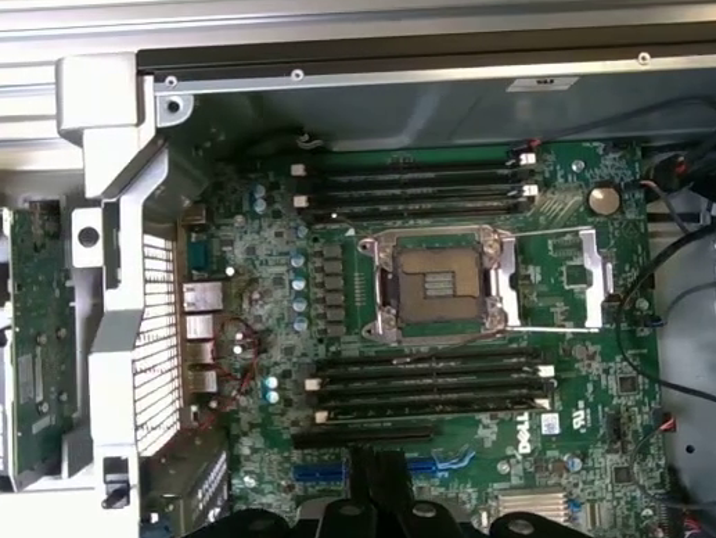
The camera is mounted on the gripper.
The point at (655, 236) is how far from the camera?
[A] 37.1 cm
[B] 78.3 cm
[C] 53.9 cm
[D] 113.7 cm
[A] 37.1 cm
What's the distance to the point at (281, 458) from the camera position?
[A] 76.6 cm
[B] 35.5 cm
[B] 35.5 cm
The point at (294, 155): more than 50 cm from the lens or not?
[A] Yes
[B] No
[B] No
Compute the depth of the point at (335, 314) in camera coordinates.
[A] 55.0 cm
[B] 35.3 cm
[B] 35.3 cm
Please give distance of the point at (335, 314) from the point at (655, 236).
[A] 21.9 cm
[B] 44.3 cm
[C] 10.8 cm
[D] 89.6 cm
[A] 21.9 cm
